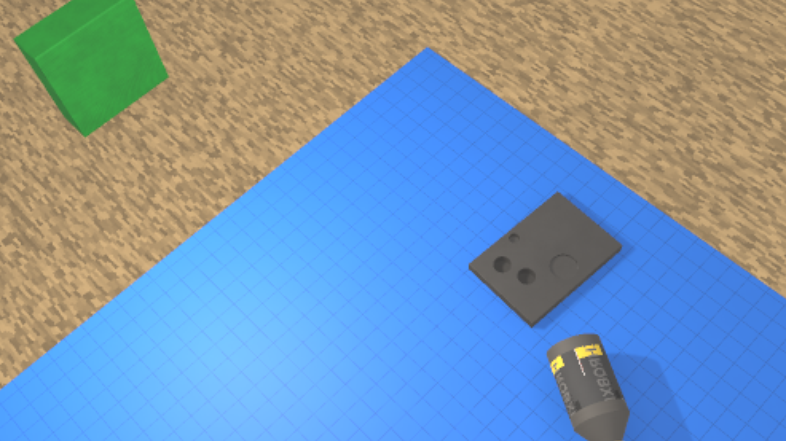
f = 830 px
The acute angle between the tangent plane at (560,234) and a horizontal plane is 0 degrees.
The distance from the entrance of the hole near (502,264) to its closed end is 0.5 in.
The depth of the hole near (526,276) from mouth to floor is 0.5 in.
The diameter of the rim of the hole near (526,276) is 0.9 in.
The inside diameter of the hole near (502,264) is 0.9 in.
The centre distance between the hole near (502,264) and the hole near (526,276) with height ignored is 1.3 in.
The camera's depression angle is 58 degrees.
